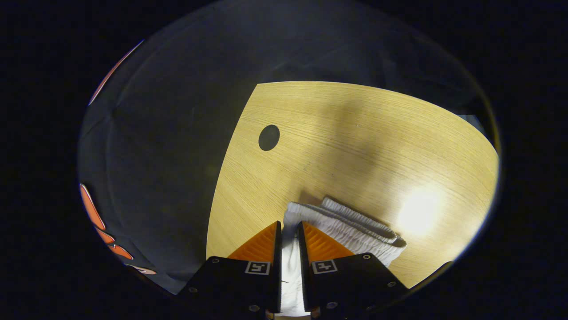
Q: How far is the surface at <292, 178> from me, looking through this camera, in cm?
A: 22.4 cm from the camera.
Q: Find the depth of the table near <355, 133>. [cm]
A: Roughly 17.5 cm from the viewpoint.
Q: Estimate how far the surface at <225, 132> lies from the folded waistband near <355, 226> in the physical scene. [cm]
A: It's about 35.2 cm.
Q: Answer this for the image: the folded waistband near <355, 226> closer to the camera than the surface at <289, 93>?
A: Yes
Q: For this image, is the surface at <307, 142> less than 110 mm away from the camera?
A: No
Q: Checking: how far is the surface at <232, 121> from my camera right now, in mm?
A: That's 338 mm.
